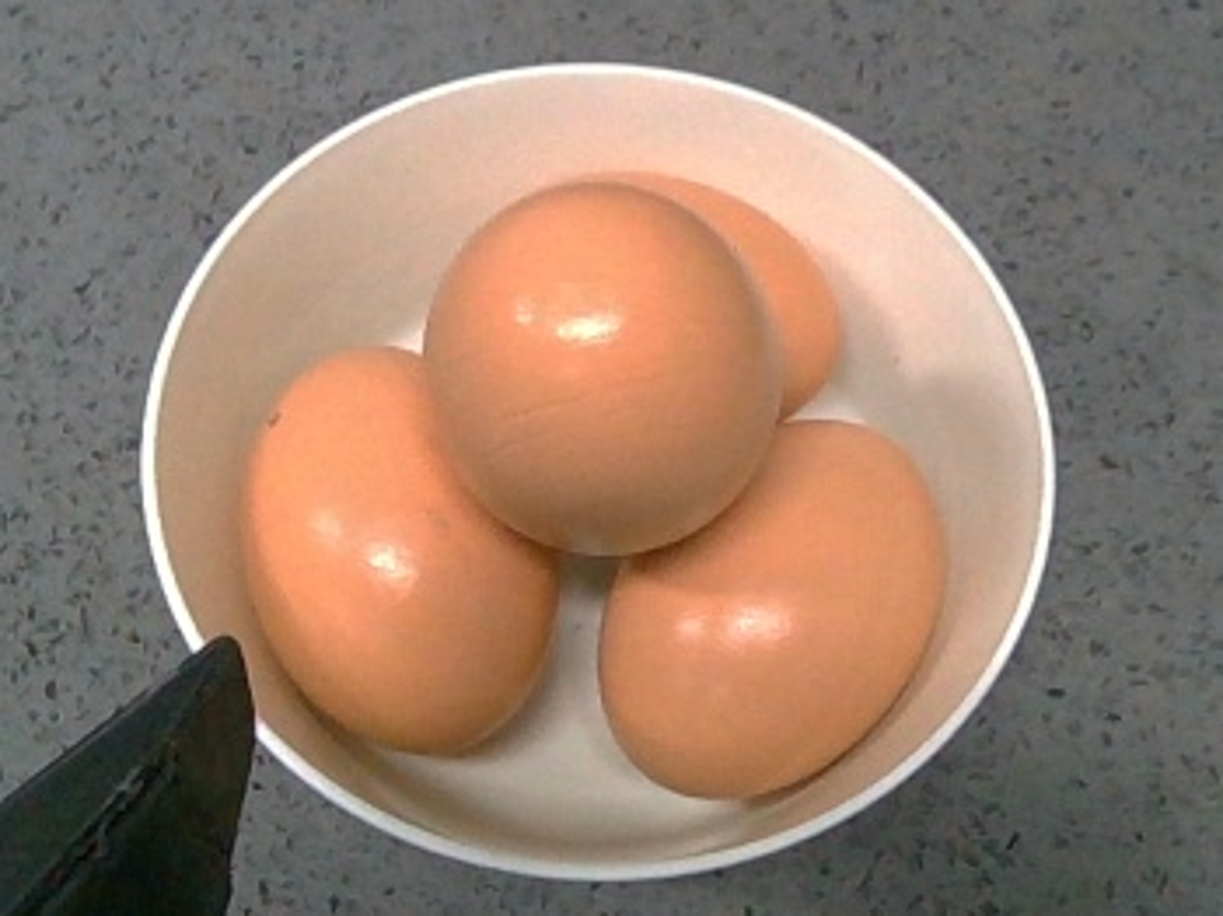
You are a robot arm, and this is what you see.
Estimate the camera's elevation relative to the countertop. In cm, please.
21.0 cm
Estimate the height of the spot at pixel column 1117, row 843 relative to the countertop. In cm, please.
0.0 cm
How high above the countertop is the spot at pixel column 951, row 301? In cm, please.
4.2 cm
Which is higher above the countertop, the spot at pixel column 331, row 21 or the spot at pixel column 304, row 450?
the spot at pixel column 304, row 450
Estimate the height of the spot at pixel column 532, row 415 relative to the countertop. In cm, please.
7.3 cm
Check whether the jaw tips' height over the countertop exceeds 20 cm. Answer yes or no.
no
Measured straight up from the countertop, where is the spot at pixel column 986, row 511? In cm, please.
3.8 cm
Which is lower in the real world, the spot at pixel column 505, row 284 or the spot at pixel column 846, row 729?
the spot at pixel column 846, row 729
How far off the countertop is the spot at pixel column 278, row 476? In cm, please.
4.0 cm
